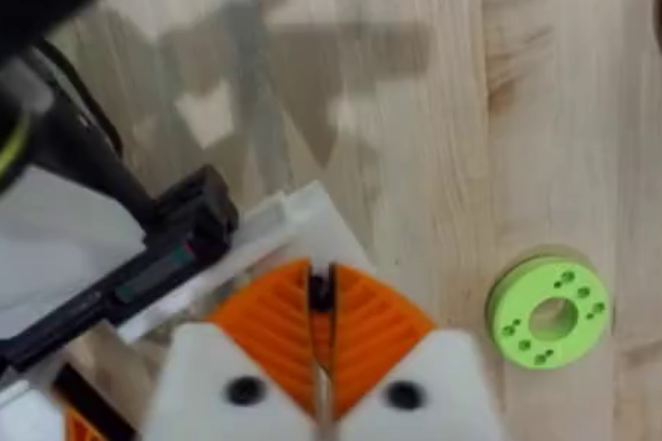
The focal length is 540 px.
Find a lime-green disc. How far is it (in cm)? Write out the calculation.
Location: (550, 304)
Edge pixels: (499, 348), (596, 276)
Apparent size = sqrt((596 - 499)**2 + (348 - 276)**2) = 121 px
Physical size ~ 8.7 cm
Depth = focal length * physical size / apparent size = 540 * 8.7 / 121 = 38.8 cm
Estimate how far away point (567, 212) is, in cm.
39.4
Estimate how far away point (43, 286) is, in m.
0.157
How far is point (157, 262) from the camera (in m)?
0.174
